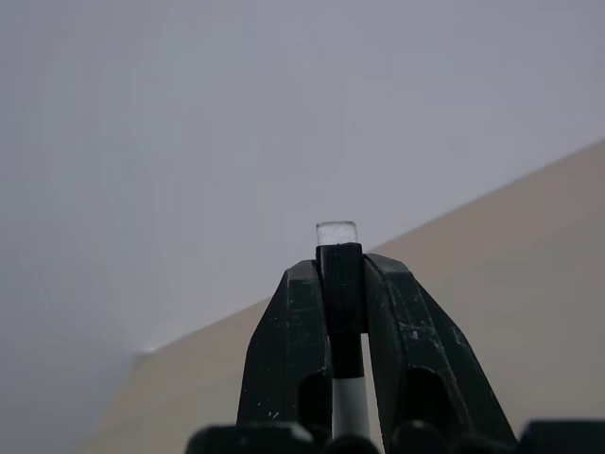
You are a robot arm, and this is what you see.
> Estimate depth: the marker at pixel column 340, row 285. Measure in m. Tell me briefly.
The marker at pixel column 340, row 285 sits 0.094 m from the camera.
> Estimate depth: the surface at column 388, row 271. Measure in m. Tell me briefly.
The surface at column 388, row 271 sits 0.085 m from the camera.
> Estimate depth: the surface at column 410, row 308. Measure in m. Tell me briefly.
The surface at column 410, row 308 sits 0.072 m from the camera.
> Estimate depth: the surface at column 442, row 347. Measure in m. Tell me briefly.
The surface at column 442, row 347 sits 0.065 m from the camera.
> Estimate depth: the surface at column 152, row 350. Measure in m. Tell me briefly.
The surface at column 152, row 350 sits 0.672 m from the camera.
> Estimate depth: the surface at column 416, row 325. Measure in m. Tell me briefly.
The surface at column 416, row 325 sits 0.068 m from the camera.
